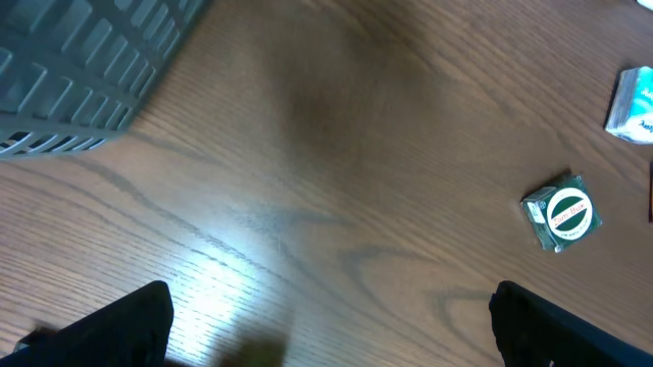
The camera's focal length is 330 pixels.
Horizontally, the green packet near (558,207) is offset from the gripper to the right.
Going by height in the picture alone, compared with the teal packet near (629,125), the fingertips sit lower.
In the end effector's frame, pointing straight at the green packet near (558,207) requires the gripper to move down.
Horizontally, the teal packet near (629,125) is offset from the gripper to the right.
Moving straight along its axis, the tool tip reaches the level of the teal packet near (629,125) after 11.0 in.
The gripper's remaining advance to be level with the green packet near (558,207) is 9.2 in.
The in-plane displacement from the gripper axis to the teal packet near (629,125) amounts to 12.9 in right and 1.1 in down.
